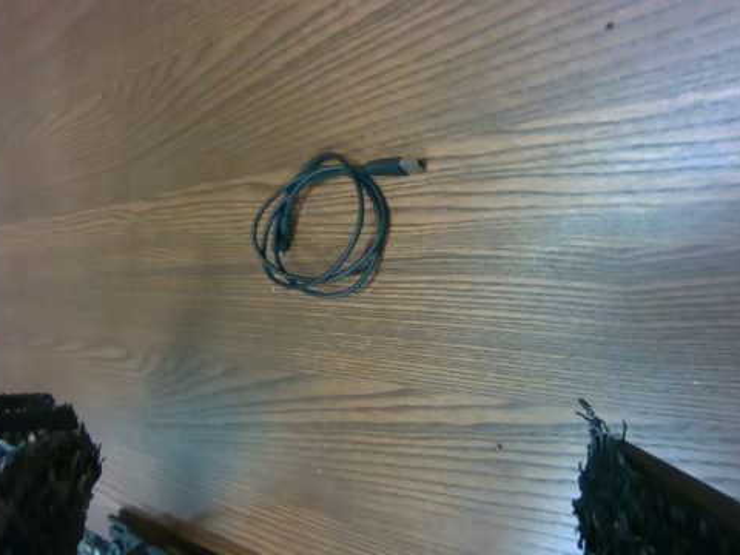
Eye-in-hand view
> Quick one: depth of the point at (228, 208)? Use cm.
42.8 centimeters or so.
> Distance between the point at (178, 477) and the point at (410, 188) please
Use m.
approx 0.408 meters
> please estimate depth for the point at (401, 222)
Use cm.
I'd estimate 33.7 centimeters.
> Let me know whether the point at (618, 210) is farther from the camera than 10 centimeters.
Yes
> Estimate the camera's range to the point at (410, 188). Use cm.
I'd estimate 33.0 centimeters.
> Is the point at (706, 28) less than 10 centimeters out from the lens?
No
